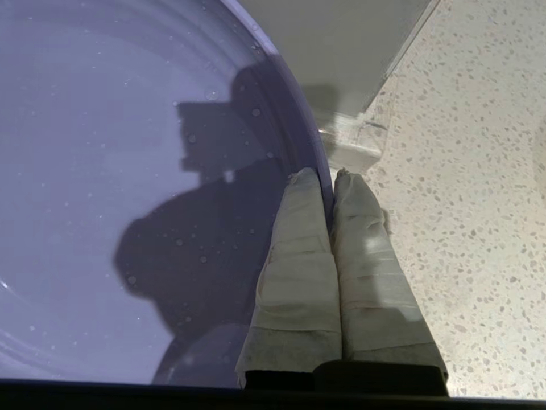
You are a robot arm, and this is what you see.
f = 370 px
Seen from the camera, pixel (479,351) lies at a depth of 215 millimetres.
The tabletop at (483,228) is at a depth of 226 millimetres.
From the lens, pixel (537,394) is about 212 millimetres away.
